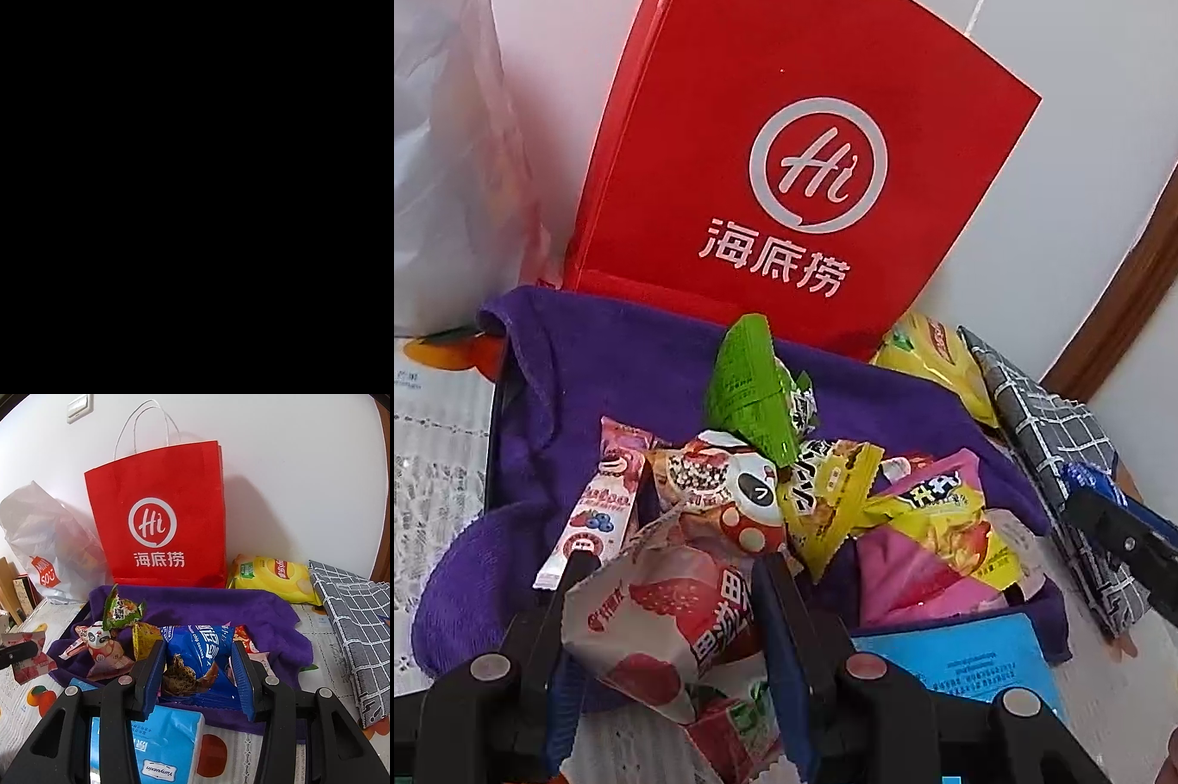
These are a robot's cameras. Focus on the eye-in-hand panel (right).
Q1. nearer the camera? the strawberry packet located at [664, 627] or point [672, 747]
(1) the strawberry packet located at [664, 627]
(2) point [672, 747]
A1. 1

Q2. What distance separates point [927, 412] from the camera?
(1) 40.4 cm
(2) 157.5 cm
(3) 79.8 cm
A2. 1

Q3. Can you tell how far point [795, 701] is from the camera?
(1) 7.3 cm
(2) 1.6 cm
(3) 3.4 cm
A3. 1

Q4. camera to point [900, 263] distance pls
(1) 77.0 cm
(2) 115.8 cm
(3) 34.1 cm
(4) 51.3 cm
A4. 3

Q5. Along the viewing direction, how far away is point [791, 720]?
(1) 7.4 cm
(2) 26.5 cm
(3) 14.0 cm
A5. 1

